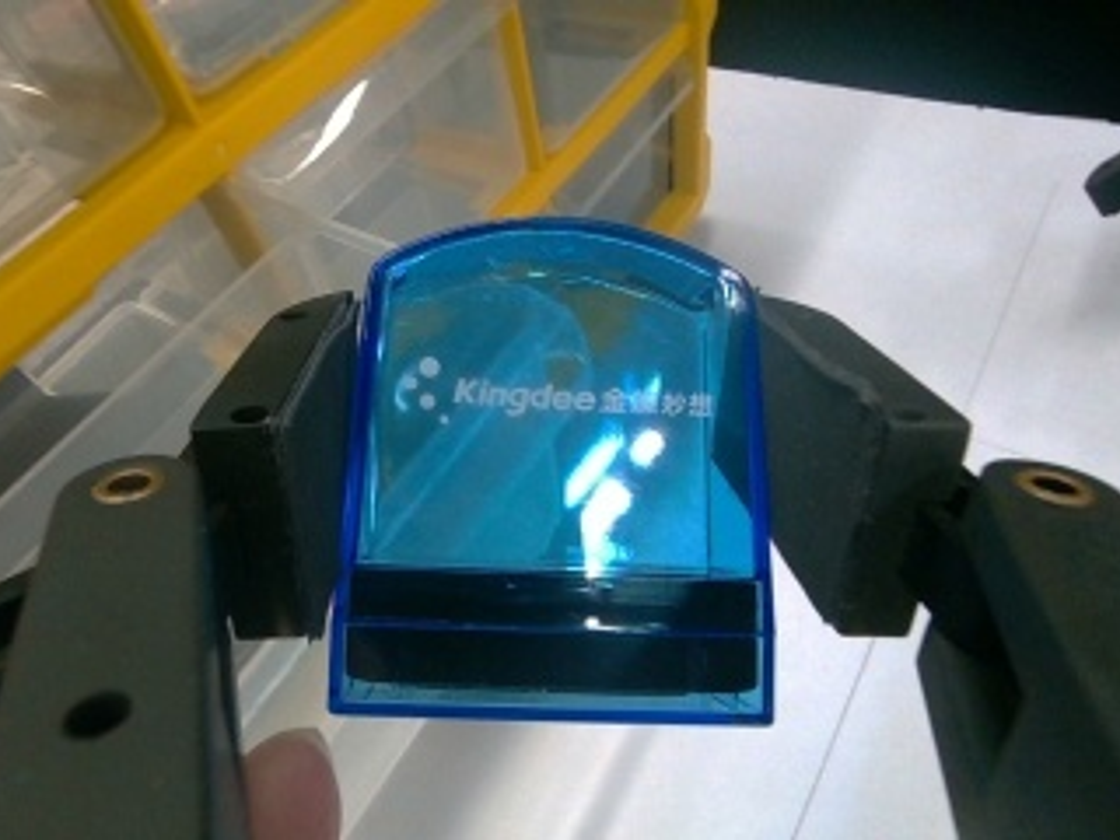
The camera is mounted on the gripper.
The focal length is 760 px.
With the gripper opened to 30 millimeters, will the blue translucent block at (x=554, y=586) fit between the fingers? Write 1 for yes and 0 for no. 0
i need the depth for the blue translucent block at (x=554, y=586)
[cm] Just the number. 9.3
